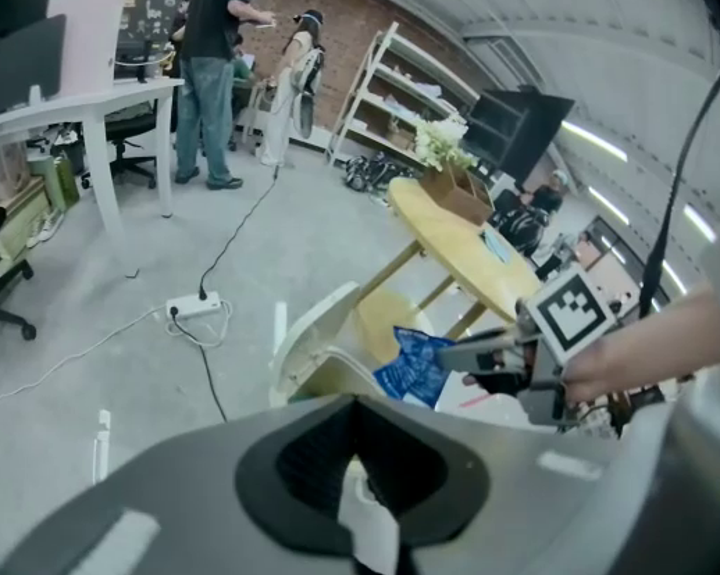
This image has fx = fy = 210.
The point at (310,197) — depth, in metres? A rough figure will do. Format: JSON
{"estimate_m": 1.8}
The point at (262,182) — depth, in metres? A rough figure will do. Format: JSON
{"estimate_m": 1.6}
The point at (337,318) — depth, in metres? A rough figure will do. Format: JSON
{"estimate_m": 0.3}
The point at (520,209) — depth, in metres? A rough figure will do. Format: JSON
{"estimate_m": 2.9}
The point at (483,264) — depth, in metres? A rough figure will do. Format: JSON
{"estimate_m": 0.4}
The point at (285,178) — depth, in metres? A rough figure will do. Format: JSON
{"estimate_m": 1.8}
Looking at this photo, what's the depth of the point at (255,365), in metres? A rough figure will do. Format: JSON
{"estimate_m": 0.7}
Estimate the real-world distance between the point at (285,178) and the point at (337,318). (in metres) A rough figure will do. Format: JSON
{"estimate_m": 2.0}
